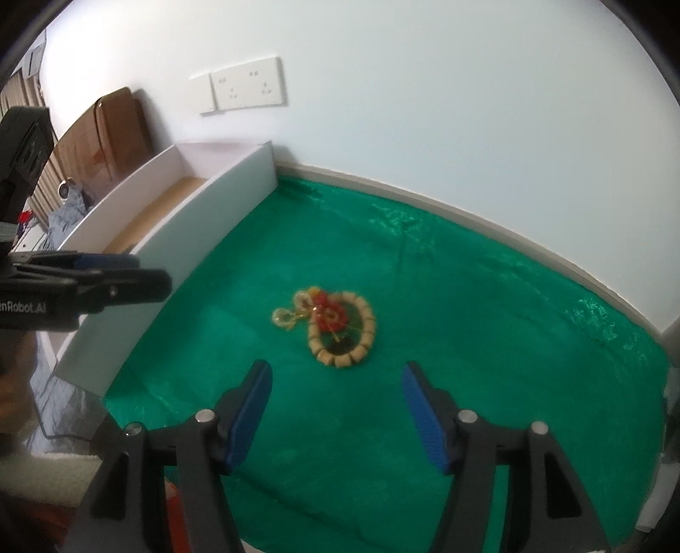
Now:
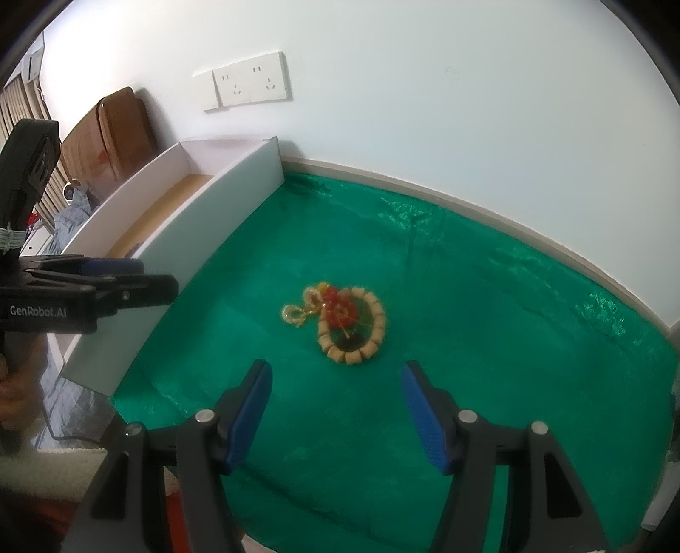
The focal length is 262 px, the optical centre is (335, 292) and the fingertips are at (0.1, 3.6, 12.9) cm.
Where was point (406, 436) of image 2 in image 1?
[395, 440]
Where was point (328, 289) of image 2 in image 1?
[318, 293]
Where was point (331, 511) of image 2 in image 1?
[321, 513]
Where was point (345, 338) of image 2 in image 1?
[335, 342]
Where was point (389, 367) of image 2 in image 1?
[377, 371]
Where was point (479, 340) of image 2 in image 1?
[468, 345]
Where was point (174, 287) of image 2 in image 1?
[167, 283]
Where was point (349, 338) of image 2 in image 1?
[339, 342]
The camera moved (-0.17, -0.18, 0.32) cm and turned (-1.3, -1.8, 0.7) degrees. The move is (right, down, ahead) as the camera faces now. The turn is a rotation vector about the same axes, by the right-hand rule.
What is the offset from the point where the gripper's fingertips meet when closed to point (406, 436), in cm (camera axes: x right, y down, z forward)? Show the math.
Same point in image 1: (395, 440)
Lens distortion: too large to triangulate
Depth by eye ≈ 22.1 cm
Right of the camera ≈ 7.0 cm
Down from the camera ≈ 14.1 cm
Offset = (right, down, depth) - fingertips = (7.0, 14.1, 22.1) - (0.1, 3.6, 12.9) = (6.9, 10.5, 9.2) cm
If I closed now, would that point be between the fingertips? no
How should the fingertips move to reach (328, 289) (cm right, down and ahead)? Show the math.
Same point in image 1: (318, 293)
Lens distortion: small
Without the rotation = (318, 293) rotated by (1.3, 1.8, -0.7) degrees = (326, 287)
Shift in x = 326 - 328 = -2 px, too small to triangulate
Depth by eye ≈ 30.6 cm
Right of the camera = (x - centre x) * depth / focal length = (328 - 335) * 30.6 / 262 = -0.8 cm
Down from the camera = (y - centre y) * depth / focal length = (289 - 292) * 30.6 / 262 = -0.4 cm
Offset = (right, down, depth) - fingertips = (-0.8, -0.4, 30.6) - (0.1, 3.6, 12.9) = (-0.9, -4.0, 17.7) cm
If I closed now, would that point be between the fingertips? no
